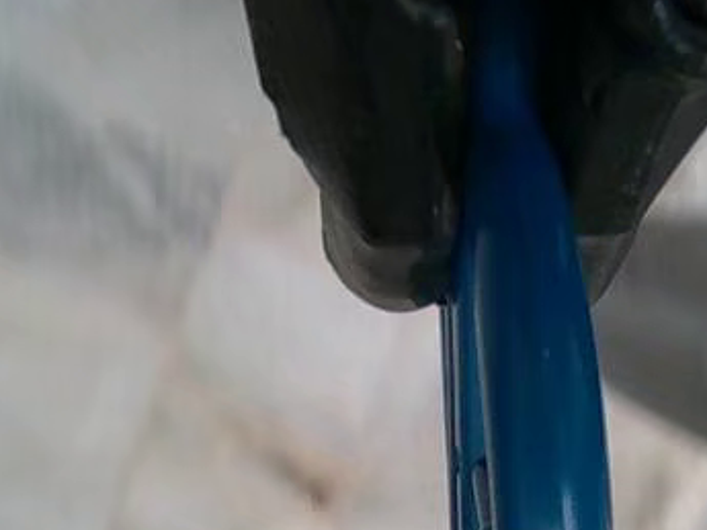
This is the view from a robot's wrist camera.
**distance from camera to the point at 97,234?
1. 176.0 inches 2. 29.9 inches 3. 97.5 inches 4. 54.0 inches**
2

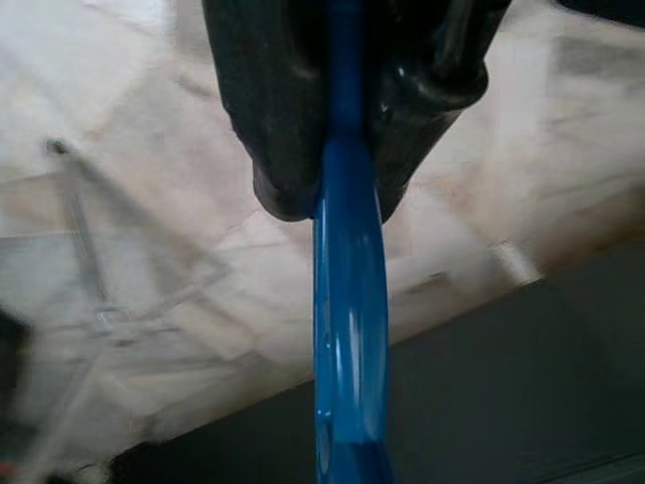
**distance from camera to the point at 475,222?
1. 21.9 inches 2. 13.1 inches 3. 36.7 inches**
3

